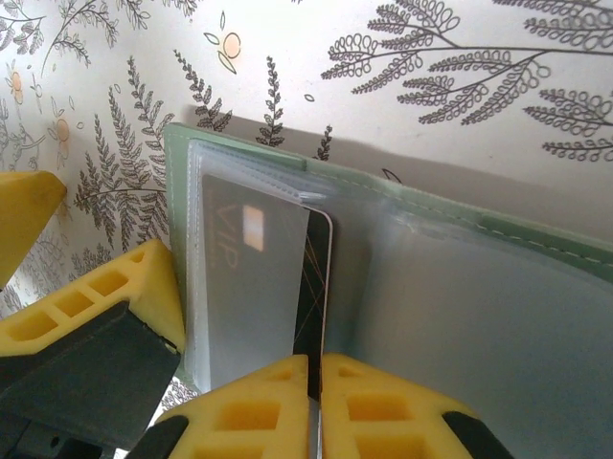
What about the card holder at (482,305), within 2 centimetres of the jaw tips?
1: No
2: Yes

1: No

